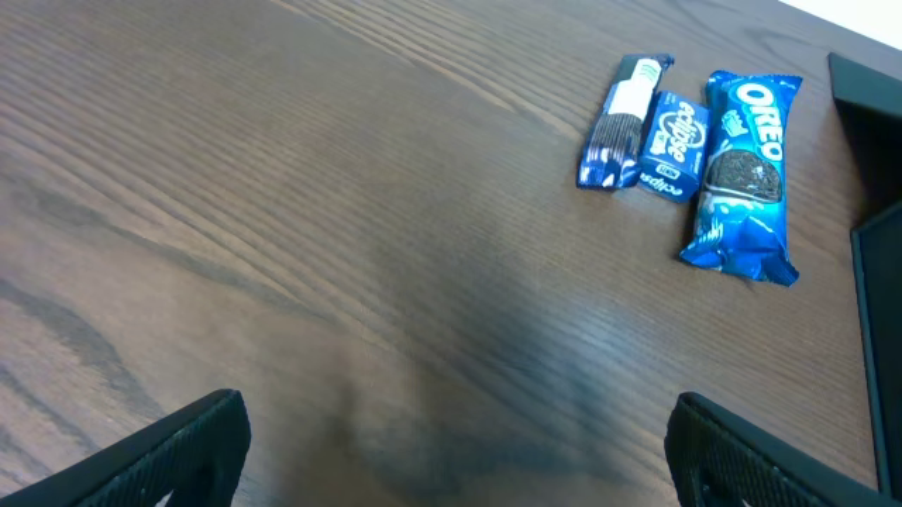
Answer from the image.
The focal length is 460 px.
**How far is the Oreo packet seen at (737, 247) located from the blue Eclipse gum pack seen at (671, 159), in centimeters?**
6.5cm

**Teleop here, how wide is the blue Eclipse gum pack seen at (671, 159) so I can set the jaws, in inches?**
1.4in

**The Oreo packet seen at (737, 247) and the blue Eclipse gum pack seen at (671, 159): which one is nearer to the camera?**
the Oreo packet

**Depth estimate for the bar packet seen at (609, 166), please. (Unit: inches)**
10.2in

